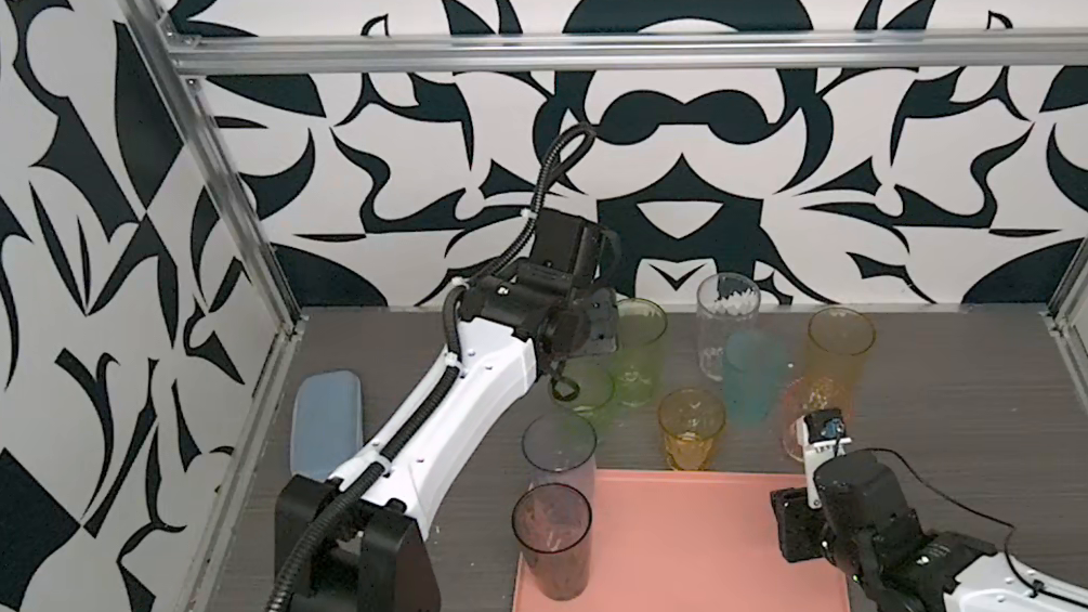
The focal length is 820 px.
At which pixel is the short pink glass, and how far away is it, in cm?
(810, 395), 106.4 cm
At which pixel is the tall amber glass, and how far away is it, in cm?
(841, 337), 102.8 cm
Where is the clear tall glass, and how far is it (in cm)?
(724, 309), 115.0 cm
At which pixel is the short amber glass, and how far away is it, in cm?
(692, 422), 107.6 cm
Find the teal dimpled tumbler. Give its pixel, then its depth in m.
(755, 360), 1.059 m
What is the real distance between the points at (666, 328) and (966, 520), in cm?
43.3
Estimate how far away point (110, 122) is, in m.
0.892
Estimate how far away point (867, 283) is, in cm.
126.5
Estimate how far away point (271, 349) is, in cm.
127.1
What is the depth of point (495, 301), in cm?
65.1
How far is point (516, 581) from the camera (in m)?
0.943
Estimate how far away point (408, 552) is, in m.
0.518
